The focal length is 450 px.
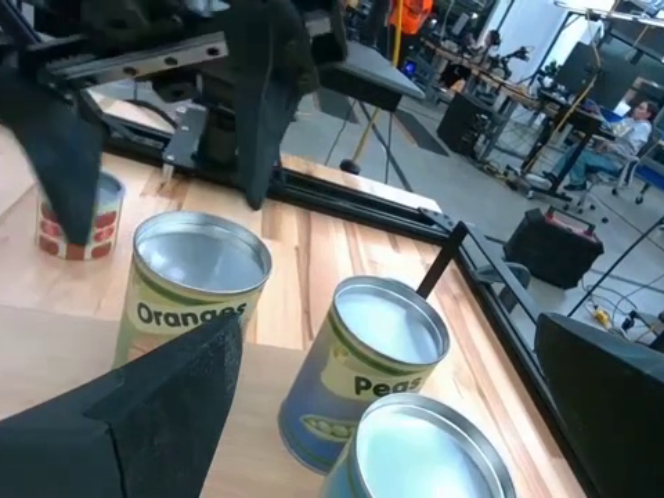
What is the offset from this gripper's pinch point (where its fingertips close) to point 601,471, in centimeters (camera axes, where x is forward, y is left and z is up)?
(-2.7, -3.5, -2.3)

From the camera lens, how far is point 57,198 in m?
0.20

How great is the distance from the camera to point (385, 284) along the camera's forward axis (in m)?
0.27

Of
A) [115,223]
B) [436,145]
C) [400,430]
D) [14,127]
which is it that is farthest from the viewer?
[436,145]

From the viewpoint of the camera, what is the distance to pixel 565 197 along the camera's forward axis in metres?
4.24

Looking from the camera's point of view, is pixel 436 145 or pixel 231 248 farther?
pixel 436 145

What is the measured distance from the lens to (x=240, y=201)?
1.893 feet

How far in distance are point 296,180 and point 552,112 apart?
414.5cm

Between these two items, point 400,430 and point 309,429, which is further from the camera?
point 309,429

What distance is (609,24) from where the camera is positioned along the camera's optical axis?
163.48 inches

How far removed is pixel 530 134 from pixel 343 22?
4959 mm

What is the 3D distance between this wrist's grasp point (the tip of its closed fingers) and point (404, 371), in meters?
0.12

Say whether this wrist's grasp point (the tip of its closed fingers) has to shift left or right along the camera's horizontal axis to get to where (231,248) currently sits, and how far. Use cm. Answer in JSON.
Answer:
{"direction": "left", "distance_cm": 6.7}

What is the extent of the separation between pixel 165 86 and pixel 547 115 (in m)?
4.58

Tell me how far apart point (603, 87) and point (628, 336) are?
2.34 metres

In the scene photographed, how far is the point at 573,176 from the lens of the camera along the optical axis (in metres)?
4.33

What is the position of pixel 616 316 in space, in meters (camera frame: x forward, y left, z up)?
(2.834, -1.864, -0.440)

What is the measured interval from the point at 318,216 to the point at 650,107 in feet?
16.21

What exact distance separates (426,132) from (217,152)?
14.872 feet

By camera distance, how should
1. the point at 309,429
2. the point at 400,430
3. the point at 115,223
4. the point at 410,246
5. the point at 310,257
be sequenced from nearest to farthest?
the point at 400,430, the point at 309,429, the point at 115,223, the point at 310,257, the point at 410,246

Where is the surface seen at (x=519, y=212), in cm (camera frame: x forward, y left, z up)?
(374.4, -159.7, 31.1)

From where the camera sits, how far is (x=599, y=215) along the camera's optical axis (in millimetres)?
4185

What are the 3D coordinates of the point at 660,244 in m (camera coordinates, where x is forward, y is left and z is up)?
(4.246, -3.246, 0.047)

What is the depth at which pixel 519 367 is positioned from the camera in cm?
48.8

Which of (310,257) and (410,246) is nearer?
(310,257)

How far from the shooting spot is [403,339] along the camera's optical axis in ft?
0.76

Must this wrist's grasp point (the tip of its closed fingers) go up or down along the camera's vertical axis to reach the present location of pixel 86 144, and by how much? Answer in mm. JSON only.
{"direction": "up", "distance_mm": 70}
